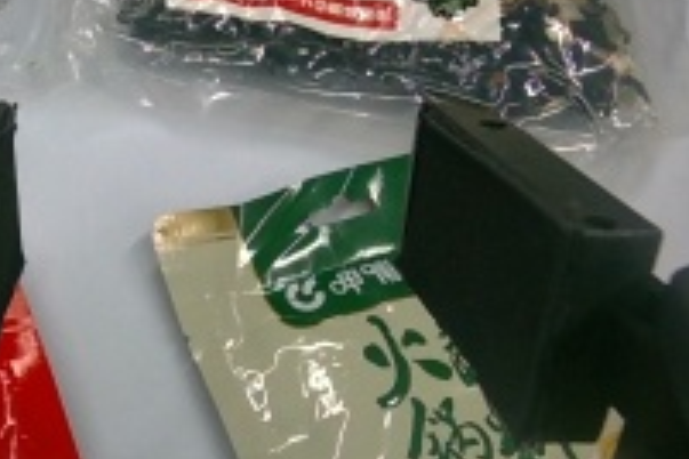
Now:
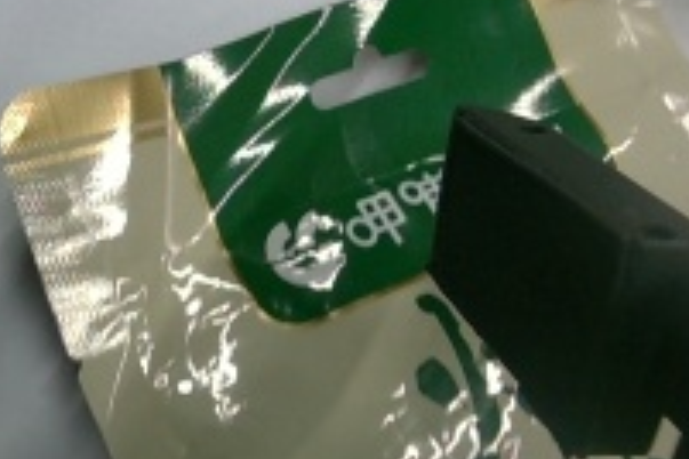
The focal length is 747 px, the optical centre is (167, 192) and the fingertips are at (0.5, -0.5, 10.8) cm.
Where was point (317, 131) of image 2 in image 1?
[316, 236]
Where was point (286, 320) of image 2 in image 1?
[297, 325]
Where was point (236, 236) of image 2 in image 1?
[270, 288]
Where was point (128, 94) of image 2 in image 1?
[214, 217]
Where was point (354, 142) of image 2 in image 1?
[337, 242]
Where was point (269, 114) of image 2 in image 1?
[290, 228]
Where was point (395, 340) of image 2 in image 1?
[353, 335]
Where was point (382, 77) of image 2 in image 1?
[353, 211]
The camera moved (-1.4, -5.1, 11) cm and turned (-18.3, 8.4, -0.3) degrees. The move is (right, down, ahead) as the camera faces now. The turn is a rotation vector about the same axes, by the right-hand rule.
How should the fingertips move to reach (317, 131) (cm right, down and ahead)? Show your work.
Same point in image 1: (316, 236)
Lens distortion: small
Without the rotation = (316, 236) rotated by (18.3, -8.4, 0.3) degrees = (207, -6)
Shift in y = -6 - 131 = -137 px
Pixels from centre = -6 - 192 = -198 px
Depth = (focal length * move down - pixels from centre * move ahead) / shift = (747 * (-5.1) - (-198) * 11) / (-137) = (-3809.7 - (-2178)) / (-137) = -1631.7 / (-137) = 11.9 cm
Right of the camera = (x - centre x) * depth / focal length = (317 - 167) * 11.9 / 747 = 2.4 cm
Down from the camera = (y - centre y) * depth / focal length = (131 - 192) * 11.9 / 747 = -1.0 cm
Offset = (right, down, depth) - fingertips = (2.4, -1.0, 11.9) - (0.5, -0.5, 10.8) = (1.9, -0.5, 1.1) cm
Between the fingers? maybe
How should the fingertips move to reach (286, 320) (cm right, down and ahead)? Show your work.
Same point in image 1: (297, 325)
Lens distortion: small
Without the rotation = (297, 325) rotated by (18.3, -8.4, 0.3) degrees = (185, 84)
Shift in y = 84 - 320 = -236 px
Pixels from centre = 84 - 192 = -108 px
Depth = (focal length * move down - pixels from centre * move ahead) / shift = (747 * (-5.1) - (-108) * 11) / (-236) = (-3809.7 - (-1188)) / (-236) = -2621.7 / (-236) = 11.1 cm
Right of the camera = (x - centre x) * depth / focal length = (286 - 167) * 11.1 / 747 = 1.8 cm
Down from the camera = (y - centre y) * depth / focal length = (320 - 192) * 11.1 / 747 = 1.9 cm
Offset = (right, down, depth) - fingertips = (1.8, 1.9, 11.1) - (0.5, -0.5, 10.8) = (1.3, 2.4, 0.3) cm
Between the fingers? no
